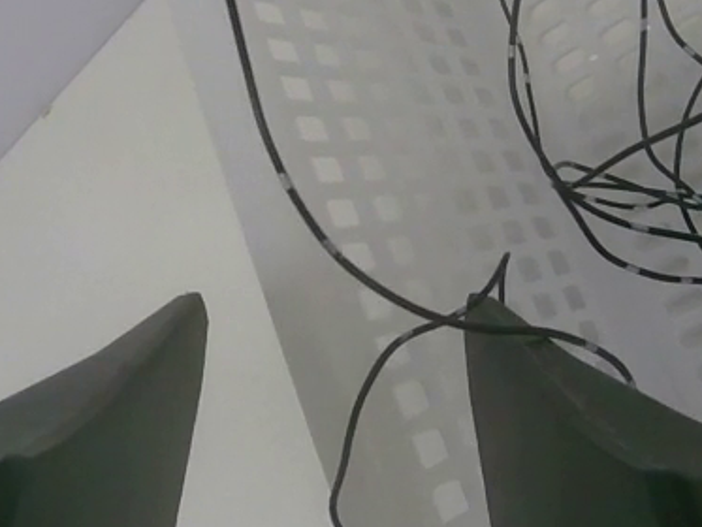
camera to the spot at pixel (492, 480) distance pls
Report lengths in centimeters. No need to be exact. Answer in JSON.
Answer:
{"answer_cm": 13}
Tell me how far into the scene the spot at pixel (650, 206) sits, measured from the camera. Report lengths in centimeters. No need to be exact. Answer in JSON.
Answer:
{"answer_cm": 21}
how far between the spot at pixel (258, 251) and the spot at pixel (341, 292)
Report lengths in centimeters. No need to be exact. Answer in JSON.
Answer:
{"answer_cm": 2}
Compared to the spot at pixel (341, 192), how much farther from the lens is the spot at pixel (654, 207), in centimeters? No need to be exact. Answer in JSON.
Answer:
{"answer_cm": 4}
